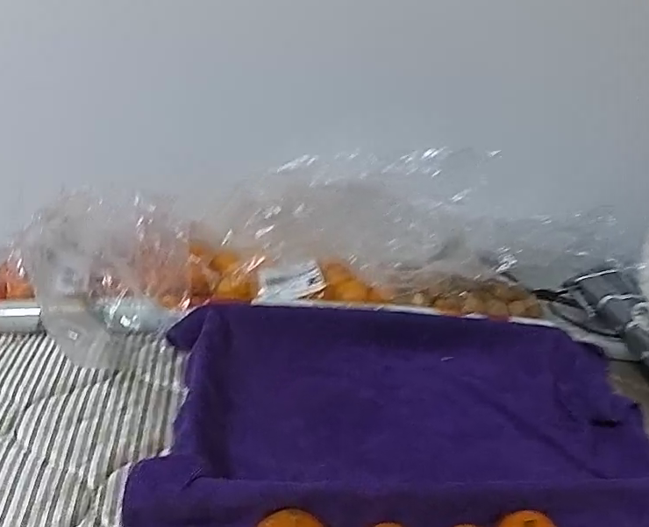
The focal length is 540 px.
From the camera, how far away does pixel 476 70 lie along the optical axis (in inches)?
22.06

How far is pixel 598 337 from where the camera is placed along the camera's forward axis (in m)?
0.500

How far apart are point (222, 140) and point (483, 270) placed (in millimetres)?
295

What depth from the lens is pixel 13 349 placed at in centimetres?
41.5

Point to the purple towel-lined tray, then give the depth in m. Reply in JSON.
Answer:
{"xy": [404, 414], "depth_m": 0.379}

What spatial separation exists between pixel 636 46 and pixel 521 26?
171mm

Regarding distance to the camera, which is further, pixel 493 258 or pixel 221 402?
pixel 493 258

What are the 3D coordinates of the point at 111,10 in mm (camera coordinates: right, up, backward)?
(-202, 272, -479)

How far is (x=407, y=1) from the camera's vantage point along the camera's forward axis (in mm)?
523

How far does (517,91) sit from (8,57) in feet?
1.789

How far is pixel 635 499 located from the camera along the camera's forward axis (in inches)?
11.26

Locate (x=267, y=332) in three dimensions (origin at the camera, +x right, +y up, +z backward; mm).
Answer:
(-46, -56, -432)

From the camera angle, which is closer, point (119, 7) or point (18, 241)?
point (18, 241)

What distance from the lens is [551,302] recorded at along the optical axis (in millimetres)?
570

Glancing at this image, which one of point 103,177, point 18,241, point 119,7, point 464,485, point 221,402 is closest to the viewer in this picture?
point 464,485

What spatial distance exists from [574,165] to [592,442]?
0.378 m

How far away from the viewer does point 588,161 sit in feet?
2.035

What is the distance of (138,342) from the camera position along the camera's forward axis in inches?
17.41
